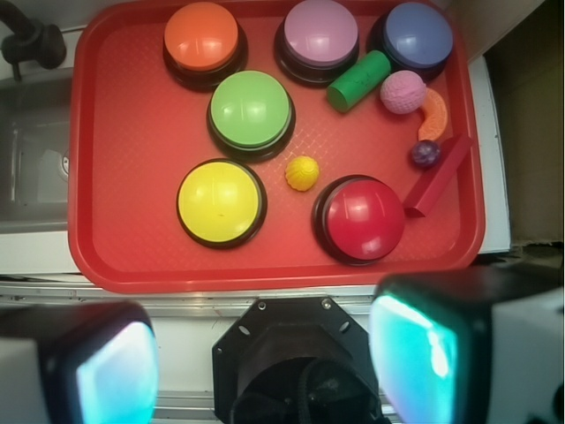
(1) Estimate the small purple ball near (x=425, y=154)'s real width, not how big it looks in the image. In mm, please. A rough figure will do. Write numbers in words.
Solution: twenty-six millimetres
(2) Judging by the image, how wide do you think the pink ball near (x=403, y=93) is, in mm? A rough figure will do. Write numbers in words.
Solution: forty millimetres
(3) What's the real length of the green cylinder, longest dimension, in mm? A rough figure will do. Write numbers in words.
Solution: sixty-eight millimetres
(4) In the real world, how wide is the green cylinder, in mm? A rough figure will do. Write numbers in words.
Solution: twenty-nine millimetres
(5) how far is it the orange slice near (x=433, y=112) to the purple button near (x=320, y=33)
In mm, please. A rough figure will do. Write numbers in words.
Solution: one hundred thirty-eight millimetres
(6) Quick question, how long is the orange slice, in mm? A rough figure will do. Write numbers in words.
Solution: forty-nine millimetres
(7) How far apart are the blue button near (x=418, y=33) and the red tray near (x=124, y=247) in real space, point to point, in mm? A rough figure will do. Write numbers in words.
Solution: three hundred sixty-one millimetres
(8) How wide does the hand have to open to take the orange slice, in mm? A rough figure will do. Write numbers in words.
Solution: twenty-four millimetres
